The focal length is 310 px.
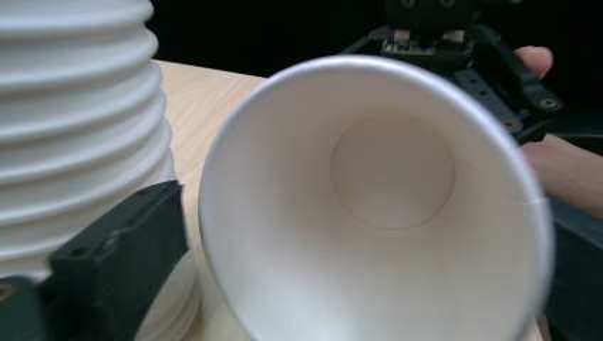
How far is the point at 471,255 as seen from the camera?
0.088 metres

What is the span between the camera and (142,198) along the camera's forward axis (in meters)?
0.075

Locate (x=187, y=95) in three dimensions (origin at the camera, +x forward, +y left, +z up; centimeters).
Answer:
(44.6, 16.6, 10.9)

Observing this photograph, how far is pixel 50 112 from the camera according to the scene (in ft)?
0.260

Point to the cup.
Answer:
(377, 206)

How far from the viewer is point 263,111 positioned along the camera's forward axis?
3.14 inches

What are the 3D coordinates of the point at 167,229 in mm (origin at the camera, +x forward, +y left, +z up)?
(76, 33, -14)

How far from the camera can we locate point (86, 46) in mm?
81

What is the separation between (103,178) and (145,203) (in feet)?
0.121

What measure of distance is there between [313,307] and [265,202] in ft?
0.122

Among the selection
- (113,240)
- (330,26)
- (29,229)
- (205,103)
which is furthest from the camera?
(330,26)

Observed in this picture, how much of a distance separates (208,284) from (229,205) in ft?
0.427

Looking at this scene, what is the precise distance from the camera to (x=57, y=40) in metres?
0.076

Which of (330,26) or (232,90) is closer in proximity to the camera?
(232,90)

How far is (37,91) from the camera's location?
3.00 inches

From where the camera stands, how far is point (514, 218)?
0.229 ft

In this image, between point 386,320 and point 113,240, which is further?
point 386,320
